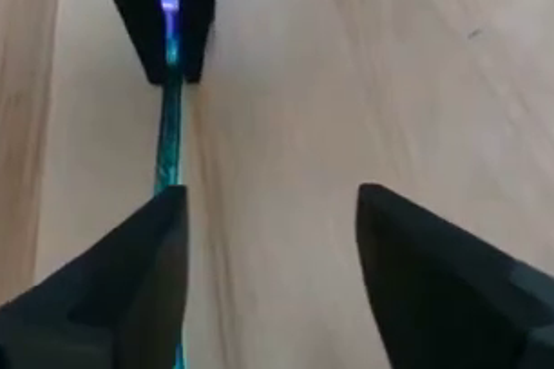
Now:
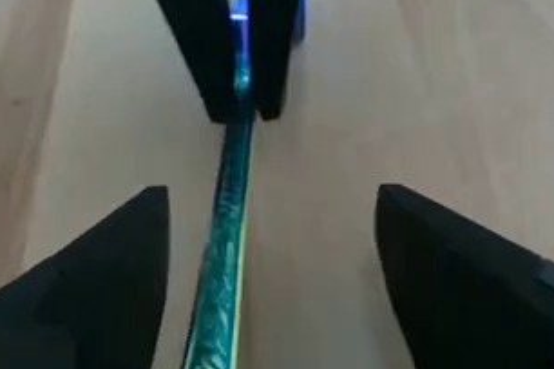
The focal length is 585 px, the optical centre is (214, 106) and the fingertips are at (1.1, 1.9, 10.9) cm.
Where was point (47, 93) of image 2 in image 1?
[44, 91]
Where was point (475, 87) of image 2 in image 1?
[398, 81]
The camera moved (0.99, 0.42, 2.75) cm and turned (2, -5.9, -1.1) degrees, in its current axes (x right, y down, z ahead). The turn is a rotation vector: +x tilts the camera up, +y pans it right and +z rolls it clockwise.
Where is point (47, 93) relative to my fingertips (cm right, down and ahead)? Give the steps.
Match in image 1: (44, 91)
Lens distortion: small
Corrected for the turn = (44, 91) rotated by (-2, 5.9, 1.1) degrees = (108, 109)
Shift in x = 108 - 47 = 61 px
Pixels from centre = 108 - 214 = -106 px
Depth = (focal length × move right - pixels from centre × move ahead) / shift = (585 × 0.99 - (-106) × 2.75) / 61 = (579.15 - (-291.5)) / 61 = 870.65 / 61 = 14.3 cm
Right of the camera = (x - centre x) × depth / focal length = (47 - 214) × 14.3 / 585 = -4.1 cm
Down from the camera = (y - centre y) × depth / focal length = (93 - 106) × 14.3 / 585 = -0.3 cm
Offset = (right, down, depth) - fingertips = (-4.1, -0.3, 14.3) - (1.1, 1.9, 10.9) = (-5.2, -2.2, 3.4) cm
Between the fingers? no
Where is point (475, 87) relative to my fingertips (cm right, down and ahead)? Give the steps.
Match in image 1: (398, 81)
Lens distortion: small
Corrected for the turn = (398, 81) rotated by (-2, 5.9, 1.1) degrees = (467, 105)
Shift in y = 105 - 87 = 18 px
Pixels from centre = 105 - 106 = -1 px
Depth = (focal length × move down - pixels from centre × move ahead) / shift = (585 × 0.42 - (-1) × 2.75) / 18 = (245.7 - (-2.75)) / 18 = 248.45 / 18 = 13.8 cm
Right of the camera = (x - centre x) × depth / focal length = (475 - 214) × 13.8 / 585 = 6.2 cm
Down from the camera = (y - centre y) × depth / focal length = (87 - 106) × 13.8 / 585 = -0.4 cm
Offset = (right, down, depth) - fingertips = (6.2, -0.4, 13.8) - (1.1, 1.9, 10.9) = (5.1, -2.3, 2.9) cm
Between the fingers? no
